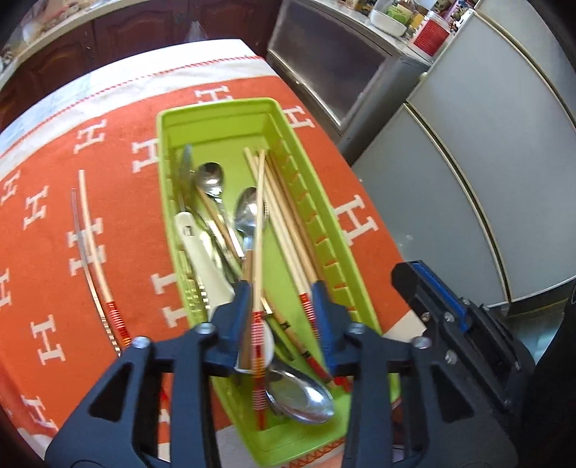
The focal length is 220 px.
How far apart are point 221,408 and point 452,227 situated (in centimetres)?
54.9

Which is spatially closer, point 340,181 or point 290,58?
point 340,181

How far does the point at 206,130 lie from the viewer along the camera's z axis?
0.199m

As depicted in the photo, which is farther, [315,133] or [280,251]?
[315,133]

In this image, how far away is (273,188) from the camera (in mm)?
203

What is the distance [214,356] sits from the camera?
0.065 metres

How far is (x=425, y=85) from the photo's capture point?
0.347 metres

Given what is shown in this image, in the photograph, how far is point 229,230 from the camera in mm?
172

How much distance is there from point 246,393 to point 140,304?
0.108 metres

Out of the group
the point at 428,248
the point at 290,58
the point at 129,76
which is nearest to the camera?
the point at 129,76

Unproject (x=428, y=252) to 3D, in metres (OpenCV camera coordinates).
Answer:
(0.388, 0.070, 0.491)

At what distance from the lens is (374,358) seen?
0.197 ft

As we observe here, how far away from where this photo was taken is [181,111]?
168mm

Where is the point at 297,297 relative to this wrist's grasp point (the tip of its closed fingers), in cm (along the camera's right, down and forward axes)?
(1.3, 2.4, 4.3)

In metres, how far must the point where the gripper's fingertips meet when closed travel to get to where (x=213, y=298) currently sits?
0.051

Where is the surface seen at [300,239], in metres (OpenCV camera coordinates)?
(0.016, 0.011, 0.187)

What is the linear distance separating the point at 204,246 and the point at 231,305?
78mm

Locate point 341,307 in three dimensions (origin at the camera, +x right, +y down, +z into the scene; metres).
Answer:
(0.027, 0.037, 0.094)

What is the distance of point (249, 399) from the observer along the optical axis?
0.131m

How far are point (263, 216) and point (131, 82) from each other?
0.303 meters

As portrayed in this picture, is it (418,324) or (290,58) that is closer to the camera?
(418,324)

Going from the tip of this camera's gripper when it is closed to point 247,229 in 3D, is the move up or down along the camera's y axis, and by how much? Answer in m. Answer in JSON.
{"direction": "up", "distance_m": 0.032}

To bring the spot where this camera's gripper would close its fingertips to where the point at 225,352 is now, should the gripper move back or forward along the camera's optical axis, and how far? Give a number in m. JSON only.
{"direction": "back", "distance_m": 0.063}

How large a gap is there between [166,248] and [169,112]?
12.3cm

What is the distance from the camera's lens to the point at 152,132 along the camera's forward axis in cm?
20.3

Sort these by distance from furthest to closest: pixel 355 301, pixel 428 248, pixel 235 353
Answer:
1. pixel 428 248
2. pixel 355 301
3. pixel 235 353
